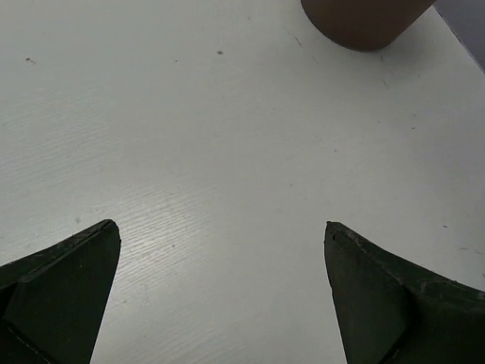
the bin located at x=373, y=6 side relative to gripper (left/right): Right
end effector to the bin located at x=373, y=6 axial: 35.8 cm
